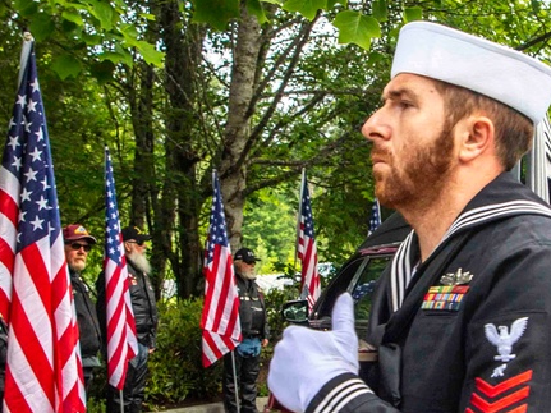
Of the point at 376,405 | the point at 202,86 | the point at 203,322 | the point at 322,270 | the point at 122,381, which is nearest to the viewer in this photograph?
the point at 376,405

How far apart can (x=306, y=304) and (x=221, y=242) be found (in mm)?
3701

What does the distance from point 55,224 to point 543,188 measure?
8.36 feet

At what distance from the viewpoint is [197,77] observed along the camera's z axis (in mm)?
15456

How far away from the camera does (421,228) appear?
1.94 meters

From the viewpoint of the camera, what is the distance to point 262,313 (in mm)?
11640

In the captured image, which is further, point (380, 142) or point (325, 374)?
point (380, 142)

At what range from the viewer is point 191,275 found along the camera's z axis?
16714mm

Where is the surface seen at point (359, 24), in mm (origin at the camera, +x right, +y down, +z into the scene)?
(321, -680, 3665)

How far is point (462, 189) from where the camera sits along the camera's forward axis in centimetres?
186

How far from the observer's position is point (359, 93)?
14677mm

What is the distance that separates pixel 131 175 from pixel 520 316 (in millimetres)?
15251

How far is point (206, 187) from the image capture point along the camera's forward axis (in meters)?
16.8

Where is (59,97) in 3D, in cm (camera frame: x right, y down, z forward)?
(-331, -165, 1524)

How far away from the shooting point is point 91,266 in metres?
19.2

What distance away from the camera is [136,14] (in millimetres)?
12121

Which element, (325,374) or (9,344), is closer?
(325,374)

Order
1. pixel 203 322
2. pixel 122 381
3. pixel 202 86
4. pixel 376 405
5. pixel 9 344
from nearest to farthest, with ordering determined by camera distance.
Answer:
1. pixel 376 405
2. pixel 9 344
3. pixel 122 381
4. pixel 203 322
5. pixel 202 86

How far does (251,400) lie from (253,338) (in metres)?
0.75

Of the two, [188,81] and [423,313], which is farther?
[188,81]

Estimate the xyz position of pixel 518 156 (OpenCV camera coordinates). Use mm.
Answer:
(485, -99, 1900)

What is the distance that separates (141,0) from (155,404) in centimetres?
508

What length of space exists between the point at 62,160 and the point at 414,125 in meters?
13.4
